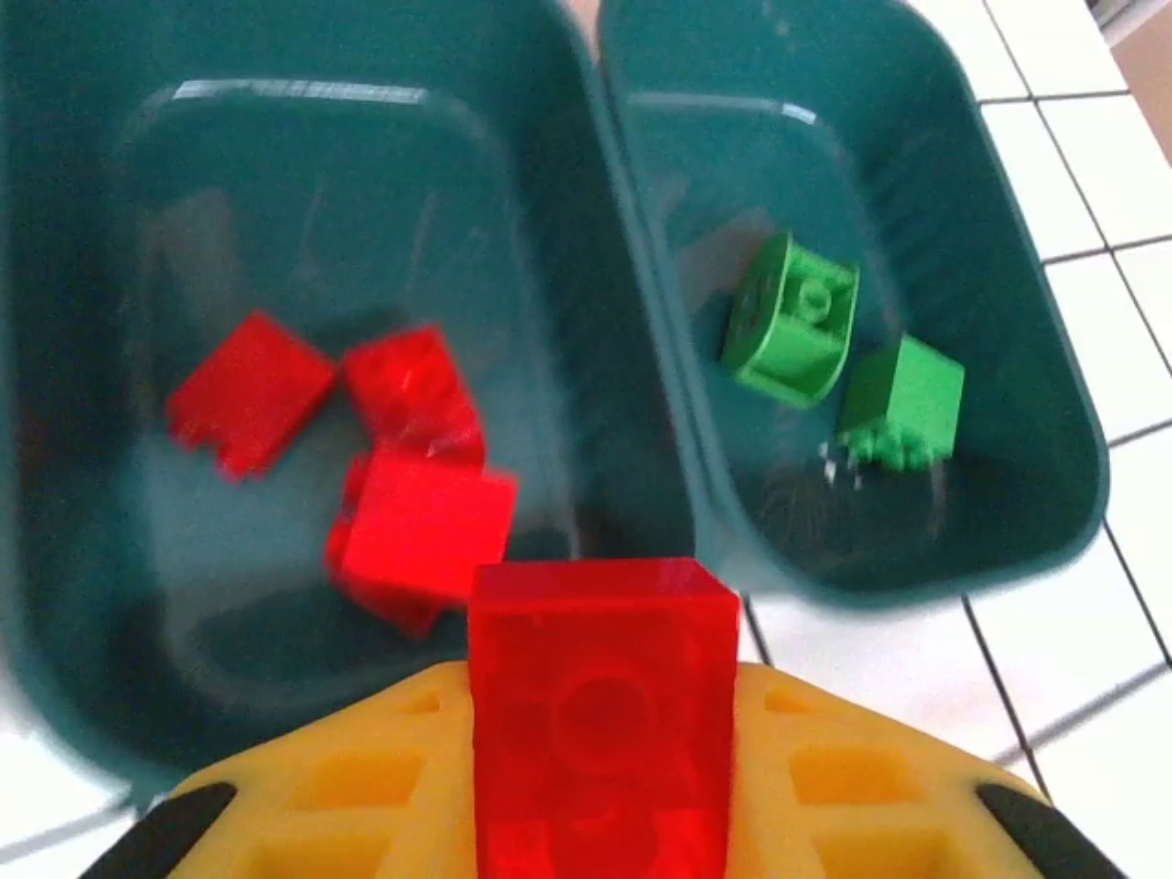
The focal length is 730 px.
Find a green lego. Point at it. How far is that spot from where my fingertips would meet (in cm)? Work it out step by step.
Where the fingertips would meet: at (593, 707), depth ≈ 9.4 cm
Green lego: at (788, 339), depth ≈ 25.9 cm
Forward = object depth - fingertip depth = 25.9 - 9.4 = 16.5 cm
Right of the fingertips ≈ 7.2 cm
Down from the fingertips ≈ -7.1 cm
Total distance = sqrt(forward^2 + right^2 + down^2) = sqrt(16.5^2 + 7.2^2 + (-7.1)^2) = 19.4 cm
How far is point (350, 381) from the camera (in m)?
0.226
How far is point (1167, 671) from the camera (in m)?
0.326
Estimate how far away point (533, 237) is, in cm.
27.4
